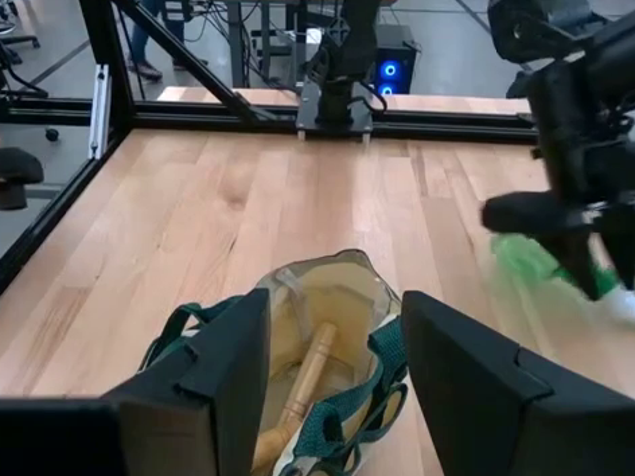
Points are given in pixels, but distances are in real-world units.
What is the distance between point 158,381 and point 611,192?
1.343 ft

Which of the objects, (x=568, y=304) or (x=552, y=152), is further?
(x=568, y=304)

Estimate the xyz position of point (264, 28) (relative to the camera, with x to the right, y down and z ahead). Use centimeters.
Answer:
(-35.2, -137.7, 285.5)

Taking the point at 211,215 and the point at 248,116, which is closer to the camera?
the point at 211,215

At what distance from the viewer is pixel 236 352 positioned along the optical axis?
0.072 metres

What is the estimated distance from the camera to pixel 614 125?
0.366 m

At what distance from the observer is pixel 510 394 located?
0.062 meters

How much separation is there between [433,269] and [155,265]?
1.024 ft

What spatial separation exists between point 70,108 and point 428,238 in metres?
0.629

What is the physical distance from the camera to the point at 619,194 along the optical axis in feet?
1.209

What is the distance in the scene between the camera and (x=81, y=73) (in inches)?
110.27

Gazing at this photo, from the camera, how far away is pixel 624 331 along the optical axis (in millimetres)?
440

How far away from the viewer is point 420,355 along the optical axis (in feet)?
0.305

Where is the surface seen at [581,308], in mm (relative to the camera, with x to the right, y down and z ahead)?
(274, 73, 460)

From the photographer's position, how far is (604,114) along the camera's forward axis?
0.366m

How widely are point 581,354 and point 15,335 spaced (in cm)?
53.7

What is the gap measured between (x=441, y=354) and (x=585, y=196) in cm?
35.2

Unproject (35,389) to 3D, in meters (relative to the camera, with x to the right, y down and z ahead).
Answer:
(-0.242, 0.130, 0.363)

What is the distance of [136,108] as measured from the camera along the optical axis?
2.402ft

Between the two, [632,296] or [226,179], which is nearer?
[632,296]

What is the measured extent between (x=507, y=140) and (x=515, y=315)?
383 mm

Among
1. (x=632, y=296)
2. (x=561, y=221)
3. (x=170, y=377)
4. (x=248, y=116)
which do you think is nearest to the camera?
(x=170, y=377)

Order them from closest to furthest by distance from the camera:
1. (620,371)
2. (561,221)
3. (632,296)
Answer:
(561,221)
(620,371)
(632,296)
